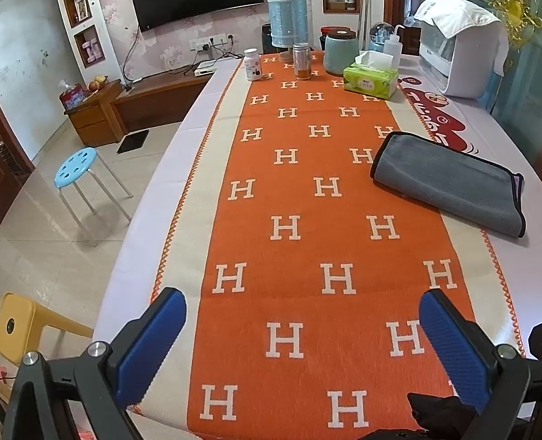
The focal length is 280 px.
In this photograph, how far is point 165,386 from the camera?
0.295m

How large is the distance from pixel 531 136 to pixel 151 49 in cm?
271.0

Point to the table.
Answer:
[541, 276]

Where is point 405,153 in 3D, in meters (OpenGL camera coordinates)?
(0.259, 0.130, -0.483)

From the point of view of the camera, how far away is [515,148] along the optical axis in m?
0.478

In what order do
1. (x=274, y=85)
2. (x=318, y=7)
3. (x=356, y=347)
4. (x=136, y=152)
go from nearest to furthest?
(x=356, y=347) < (x=274, y=85) < (x=318, y=7) < (x=136, y=152)

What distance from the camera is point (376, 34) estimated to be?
760mm

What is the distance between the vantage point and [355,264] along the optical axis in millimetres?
370

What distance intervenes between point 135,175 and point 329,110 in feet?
5.485

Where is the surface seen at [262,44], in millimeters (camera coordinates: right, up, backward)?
(-100, 1428, -1964)

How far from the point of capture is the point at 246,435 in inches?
9.79

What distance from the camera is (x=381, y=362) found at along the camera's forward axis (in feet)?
0.919

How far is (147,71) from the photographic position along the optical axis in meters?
2.180

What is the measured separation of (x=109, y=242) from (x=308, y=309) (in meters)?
1.569

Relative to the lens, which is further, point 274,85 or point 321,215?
point 274,85

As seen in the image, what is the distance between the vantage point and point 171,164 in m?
0.581

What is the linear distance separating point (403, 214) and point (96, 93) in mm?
2637

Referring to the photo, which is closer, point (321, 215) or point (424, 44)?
point (321, 215)
